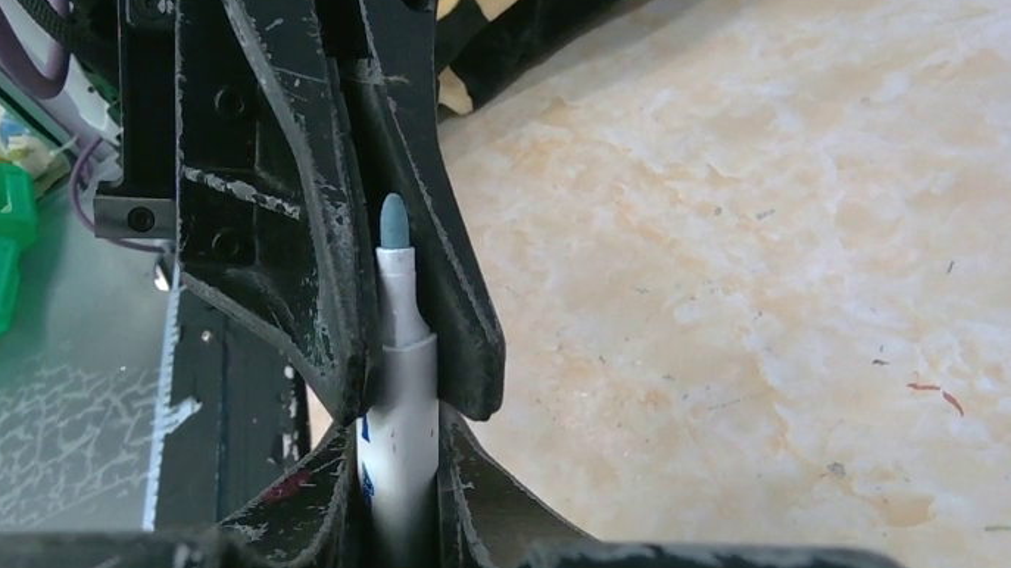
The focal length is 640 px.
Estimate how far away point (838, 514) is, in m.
0.269
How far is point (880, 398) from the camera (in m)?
0.286
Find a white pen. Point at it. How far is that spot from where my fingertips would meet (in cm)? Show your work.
Where the fingertips would meet: at (405, 411), depth: about 14.9 cm
White pen: at (398, 436), depth: about 9.2 cm
Ahead = object depth - fingertip depth = 9.2 - 14.9 = -5.7 cm
Right of the fingertips: about 0.0 cm
Down from the fingertips: about -0.4 cm
Straight-line distance = sqrt(ahead^2 + right^2 + down^2) = sqrt((-5.7)^2 + 0.0^2 + (-0.4)^2) = 5.7 cm
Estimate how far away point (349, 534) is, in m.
0.087
